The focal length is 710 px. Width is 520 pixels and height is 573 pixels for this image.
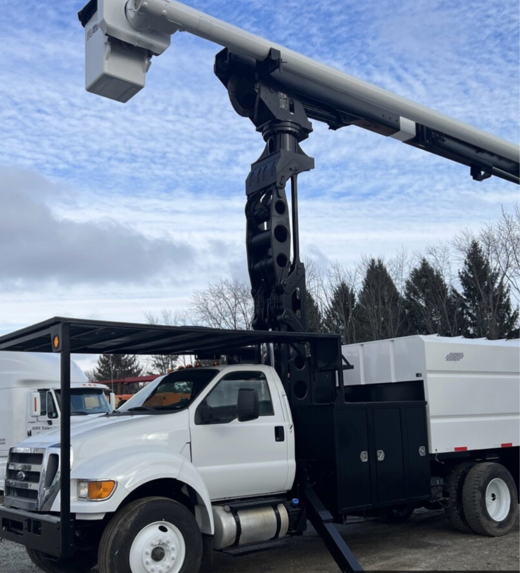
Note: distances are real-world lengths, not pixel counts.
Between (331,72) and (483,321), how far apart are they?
24.9 m

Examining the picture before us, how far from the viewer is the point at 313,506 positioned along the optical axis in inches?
304

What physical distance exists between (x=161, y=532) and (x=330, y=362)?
2.92m

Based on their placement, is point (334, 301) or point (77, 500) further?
point (334, 301)

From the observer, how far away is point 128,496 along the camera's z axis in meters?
6.68

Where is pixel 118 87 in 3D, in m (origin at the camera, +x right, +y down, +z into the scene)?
(-1.63, -2.29, 8.11)

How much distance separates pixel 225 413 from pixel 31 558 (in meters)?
2.58

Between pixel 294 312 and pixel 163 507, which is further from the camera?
pixel 294 312

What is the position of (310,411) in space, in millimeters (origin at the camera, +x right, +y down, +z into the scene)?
(583, 1453, 8211)

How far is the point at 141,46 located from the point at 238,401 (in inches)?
164

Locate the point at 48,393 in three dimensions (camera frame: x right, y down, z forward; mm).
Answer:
(-4336, 2195, 14461)

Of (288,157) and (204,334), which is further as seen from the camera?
(288,157)

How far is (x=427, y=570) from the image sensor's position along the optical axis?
7.34m

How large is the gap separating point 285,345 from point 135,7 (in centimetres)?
429

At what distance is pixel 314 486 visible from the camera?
8117 millimetres

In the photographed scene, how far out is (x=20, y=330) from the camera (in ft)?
23.2

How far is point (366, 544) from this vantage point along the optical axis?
29.2 ft

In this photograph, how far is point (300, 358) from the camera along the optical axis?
28.6 feet

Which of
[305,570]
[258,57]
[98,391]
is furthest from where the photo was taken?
[98,391]

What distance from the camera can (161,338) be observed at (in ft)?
24.9

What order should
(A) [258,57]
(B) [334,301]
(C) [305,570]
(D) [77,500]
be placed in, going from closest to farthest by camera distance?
1. (D) [77,500]
2. (C) [305,570]
3. (A) [258,57]
4. (B) [334,301]

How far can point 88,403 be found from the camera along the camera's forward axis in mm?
15281

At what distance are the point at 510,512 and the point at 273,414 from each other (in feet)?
12.7
